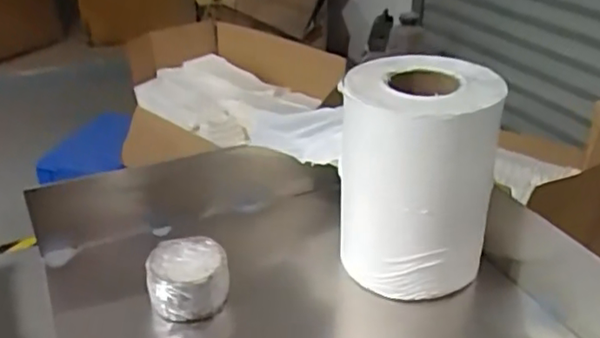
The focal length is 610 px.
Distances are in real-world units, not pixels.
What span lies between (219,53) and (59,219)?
66.27 inches

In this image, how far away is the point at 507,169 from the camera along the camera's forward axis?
1630 millimetres

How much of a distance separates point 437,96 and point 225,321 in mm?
339

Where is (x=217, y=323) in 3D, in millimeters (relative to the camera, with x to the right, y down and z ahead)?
(-92, 172, 683)

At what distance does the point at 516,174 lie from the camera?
164.9 cm

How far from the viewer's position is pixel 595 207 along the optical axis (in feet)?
4.565

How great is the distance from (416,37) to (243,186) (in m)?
1.691

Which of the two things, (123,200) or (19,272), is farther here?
(19,272)

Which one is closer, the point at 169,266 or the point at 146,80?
the point at 169,266

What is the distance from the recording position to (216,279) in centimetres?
65.3

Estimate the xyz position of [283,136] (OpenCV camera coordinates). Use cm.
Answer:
(-2.2, -4.4, 83.1)

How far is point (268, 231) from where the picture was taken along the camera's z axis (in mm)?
878

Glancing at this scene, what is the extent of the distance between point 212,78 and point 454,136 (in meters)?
1.709

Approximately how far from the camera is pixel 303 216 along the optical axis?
0.914 meters

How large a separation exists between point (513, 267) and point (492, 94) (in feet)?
0.772

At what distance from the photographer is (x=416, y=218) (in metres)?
0.639

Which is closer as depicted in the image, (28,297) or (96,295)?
(96,295)

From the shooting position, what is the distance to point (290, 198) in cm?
89.7

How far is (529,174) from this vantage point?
5.548 feet

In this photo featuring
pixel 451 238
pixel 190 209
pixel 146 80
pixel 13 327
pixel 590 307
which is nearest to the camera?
pixel 590 307

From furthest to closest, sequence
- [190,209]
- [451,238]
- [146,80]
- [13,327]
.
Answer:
[146,80], [13,327], [190,209], [451,238]

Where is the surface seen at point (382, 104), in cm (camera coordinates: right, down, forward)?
(8.0, -6.3, 59.3)

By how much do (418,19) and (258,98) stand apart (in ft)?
2.485
